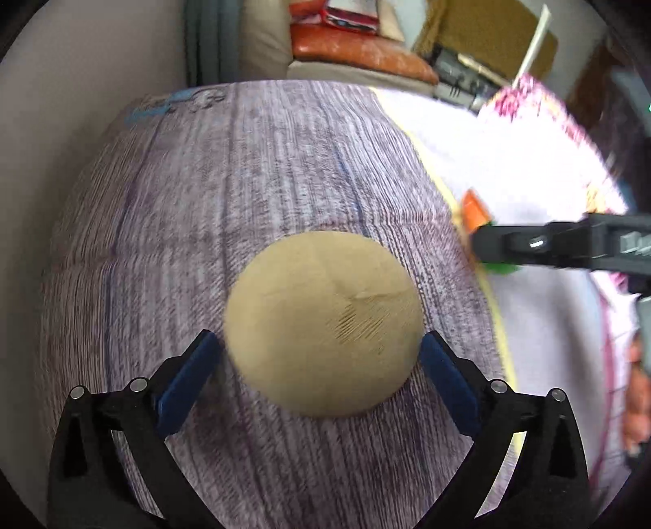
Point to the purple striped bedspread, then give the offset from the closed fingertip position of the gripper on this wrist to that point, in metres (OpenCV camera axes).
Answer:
(227,195), offset (-0.061, -0.082, 0.026)

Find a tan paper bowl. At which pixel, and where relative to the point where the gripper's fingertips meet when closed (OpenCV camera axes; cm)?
[324, 323], offset (0.3, -1.0, -2.5)

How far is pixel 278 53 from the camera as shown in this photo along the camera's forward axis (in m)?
0.631

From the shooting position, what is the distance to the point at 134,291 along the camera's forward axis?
118 mm

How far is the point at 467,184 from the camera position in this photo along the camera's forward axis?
0.689ft

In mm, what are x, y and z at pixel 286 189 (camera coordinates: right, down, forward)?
(-22, -52, 166)

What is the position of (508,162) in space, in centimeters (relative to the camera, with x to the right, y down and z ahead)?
(28.8, -15.5, 27.4)

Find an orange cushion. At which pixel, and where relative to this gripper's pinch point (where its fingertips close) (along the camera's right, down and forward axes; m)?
[358,53], offset (0.152, -0.826, 0.549)

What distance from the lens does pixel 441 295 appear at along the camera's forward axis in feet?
0.492

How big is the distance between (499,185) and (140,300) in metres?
0.356

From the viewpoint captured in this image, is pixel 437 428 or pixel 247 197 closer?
pixel 437 428

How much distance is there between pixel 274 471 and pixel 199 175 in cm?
19.4

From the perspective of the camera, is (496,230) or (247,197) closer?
(496,230)

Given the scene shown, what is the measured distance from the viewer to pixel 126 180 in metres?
0.151

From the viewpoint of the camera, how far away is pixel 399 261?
0.510 feet

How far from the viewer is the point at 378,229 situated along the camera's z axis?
164mm

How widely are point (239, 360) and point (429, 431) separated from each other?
11.3cm

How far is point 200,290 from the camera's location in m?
0.127

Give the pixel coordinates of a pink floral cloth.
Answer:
(537, 114)

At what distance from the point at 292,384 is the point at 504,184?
12.54 inches

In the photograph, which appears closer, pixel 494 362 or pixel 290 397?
pixel 290 397

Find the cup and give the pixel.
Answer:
(477,211)
